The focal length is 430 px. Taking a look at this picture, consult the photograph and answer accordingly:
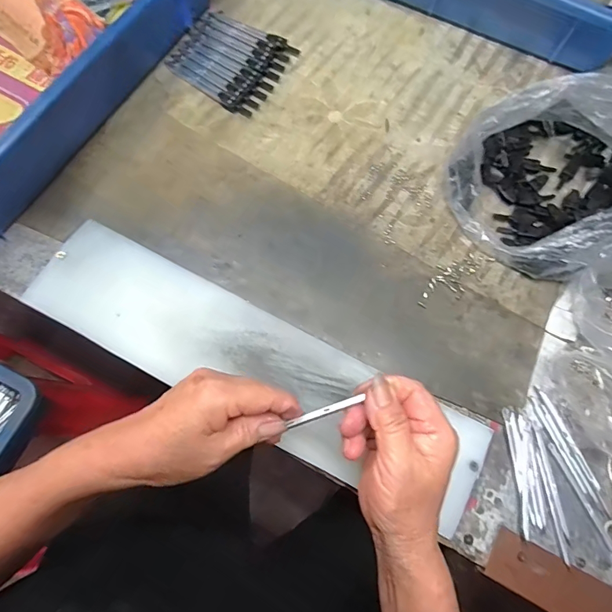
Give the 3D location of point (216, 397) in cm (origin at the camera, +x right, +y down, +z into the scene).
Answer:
(-5.4, 5.5, 25.8)

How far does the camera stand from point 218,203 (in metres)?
0.416

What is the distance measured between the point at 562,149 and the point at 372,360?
308 mm

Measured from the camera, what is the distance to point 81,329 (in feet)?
1.179

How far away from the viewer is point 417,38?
489mm

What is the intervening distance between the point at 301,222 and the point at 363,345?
13.3 centimetres

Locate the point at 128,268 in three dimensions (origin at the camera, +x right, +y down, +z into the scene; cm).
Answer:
(-15.5, -3.3, 37.5)

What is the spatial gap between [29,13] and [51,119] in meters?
0.143

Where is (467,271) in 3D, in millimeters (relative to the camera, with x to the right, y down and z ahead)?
(154, -33, 408)

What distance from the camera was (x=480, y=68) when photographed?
484mm

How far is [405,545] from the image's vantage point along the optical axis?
0.254 meters

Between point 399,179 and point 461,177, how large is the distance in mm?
61

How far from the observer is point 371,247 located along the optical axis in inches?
16.18

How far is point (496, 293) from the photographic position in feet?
1.322

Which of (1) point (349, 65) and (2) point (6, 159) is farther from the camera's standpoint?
(1) point (349, 65)

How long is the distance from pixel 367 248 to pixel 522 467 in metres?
0.229

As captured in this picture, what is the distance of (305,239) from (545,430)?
268 mm

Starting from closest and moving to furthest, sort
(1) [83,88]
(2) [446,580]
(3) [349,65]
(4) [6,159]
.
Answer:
(2) [446,580] < (4) [6,159] < (1) [83,88] < (3) [349,65]

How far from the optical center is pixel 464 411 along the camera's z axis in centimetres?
36.6

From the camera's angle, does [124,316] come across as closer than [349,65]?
Yes

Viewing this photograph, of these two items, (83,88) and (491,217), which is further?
(491,217)

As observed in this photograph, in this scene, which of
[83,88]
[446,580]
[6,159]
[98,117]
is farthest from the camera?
[98,117]

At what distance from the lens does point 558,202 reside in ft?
1.412
